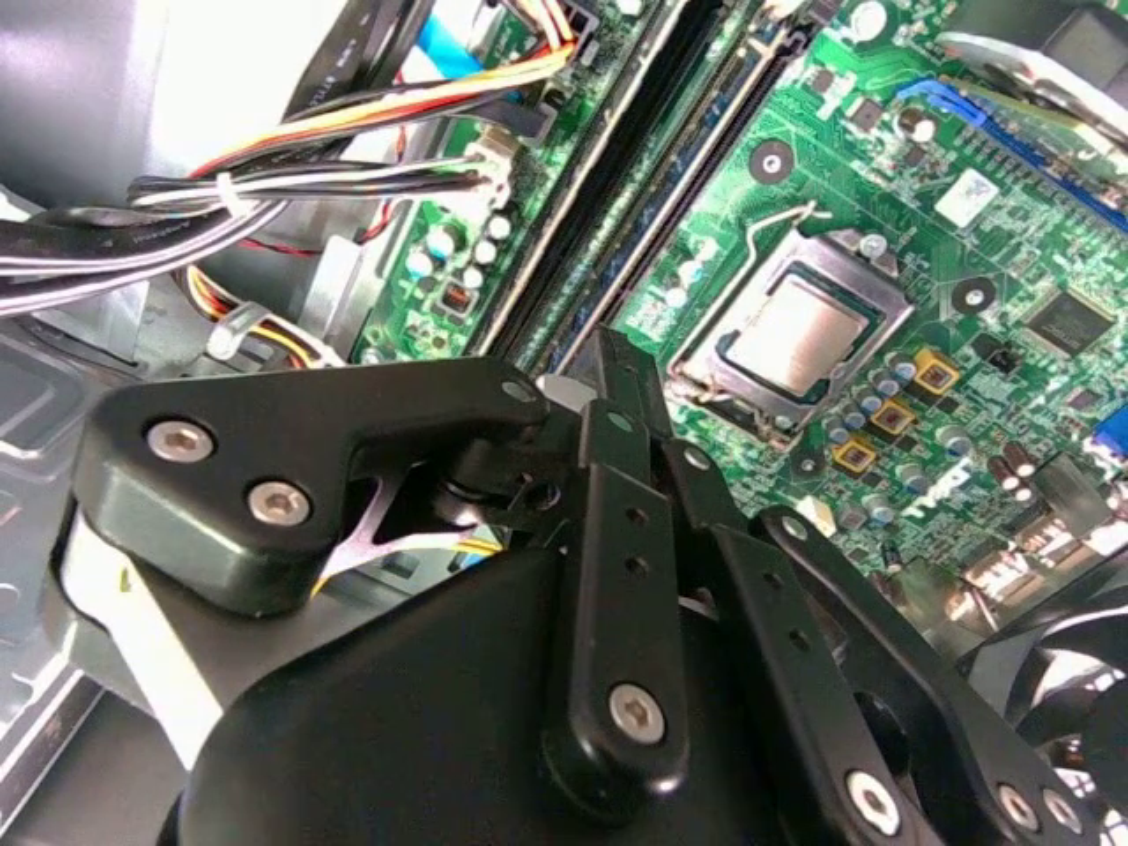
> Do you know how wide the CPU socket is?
Best guess: 69 mm.
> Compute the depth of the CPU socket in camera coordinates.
It's 210 mm away.
